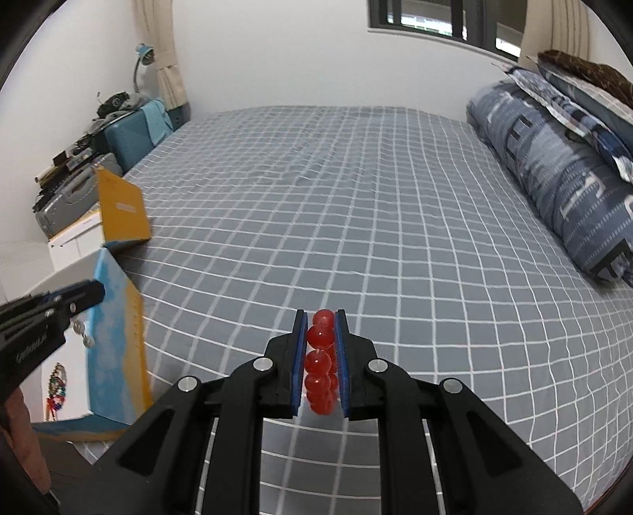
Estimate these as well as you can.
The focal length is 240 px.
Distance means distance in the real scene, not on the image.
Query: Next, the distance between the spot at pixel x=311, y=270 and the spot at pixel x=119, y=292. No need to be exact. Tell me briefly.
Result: About 0.29 metres.
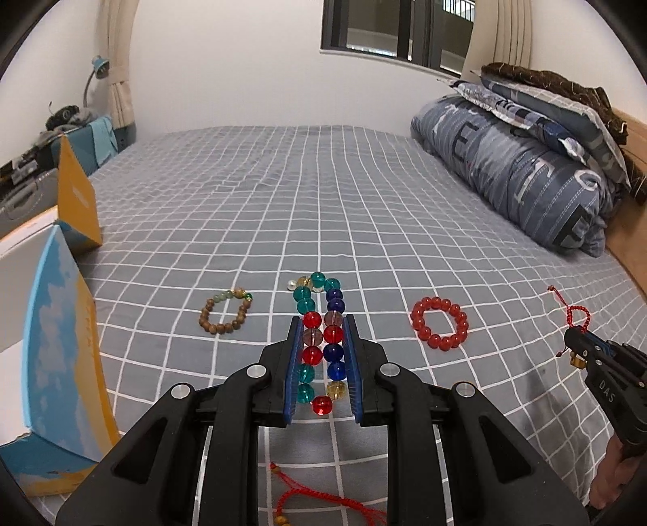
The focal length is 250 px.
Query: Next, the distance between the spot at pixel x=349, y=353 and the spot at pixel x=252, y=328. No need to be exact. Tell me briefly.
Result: About 0.16 metres.
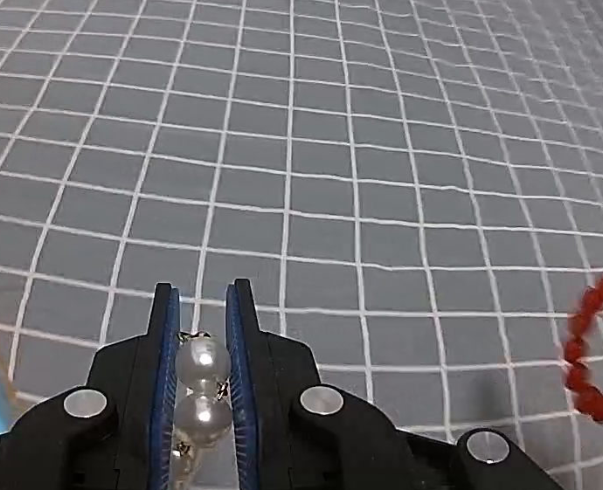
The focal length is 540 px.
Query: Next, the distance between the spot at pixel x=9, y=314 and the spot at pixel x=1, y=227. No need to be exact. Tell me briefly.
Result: About 0.06 metres.
